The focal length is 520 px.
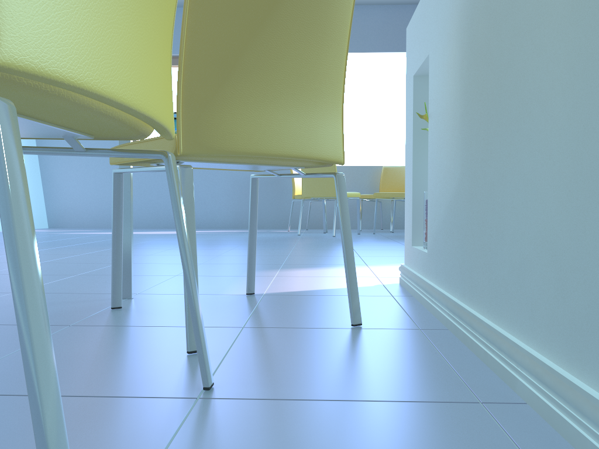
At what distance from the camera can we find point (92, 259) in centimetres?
241

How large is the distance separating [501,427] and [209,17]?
749 millimetres

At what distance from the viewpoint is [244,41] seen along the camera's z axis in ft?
2.99

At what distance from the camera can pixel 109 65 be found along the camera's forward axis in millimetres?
451

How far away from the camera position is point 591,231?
0.51 meters

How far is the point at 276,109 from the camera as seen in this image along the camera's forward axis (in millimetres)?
964

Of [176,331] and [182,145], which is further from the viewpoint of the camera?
[176,331]

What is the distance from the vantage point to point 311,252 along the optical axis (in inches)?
111

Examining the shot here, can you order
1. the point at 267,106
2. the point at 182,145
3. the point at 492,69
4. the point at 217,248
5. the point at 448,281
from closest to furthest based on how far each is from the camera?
the point at 492,69
the point at 182,145
the point at 267,106
the point at 448,281
the point at 217,248

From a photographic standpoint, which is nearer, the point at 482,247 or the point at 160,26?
the point at 160,26

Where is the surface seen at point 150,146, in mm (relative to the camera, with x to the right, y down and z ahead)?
(-284, -149, 988)

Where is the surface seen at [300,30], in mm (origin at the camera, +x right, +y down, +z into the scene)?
(3, -362, 964)

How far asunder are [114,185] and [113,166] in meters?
5.08

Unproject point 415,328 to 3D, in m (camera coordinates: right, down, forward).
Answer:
(0.23, 0.21, 1.03)

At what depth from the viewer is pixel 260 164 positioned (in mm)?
1073

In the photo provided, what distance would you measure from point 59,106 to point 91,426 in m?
0.34

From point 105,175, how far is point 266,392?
5764 millimetres

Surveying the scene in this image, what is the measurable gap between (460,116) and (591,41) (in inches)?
19.0

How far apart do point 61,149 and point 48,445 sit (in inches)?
17.8

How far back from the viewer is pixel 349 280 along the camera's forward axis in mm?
1051

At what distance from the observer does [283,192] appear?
5.88 meters

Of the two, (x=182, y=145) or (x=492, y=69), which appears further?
(x=182, y=145)

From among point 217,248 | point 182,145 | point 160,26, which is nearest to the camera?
point 160,26
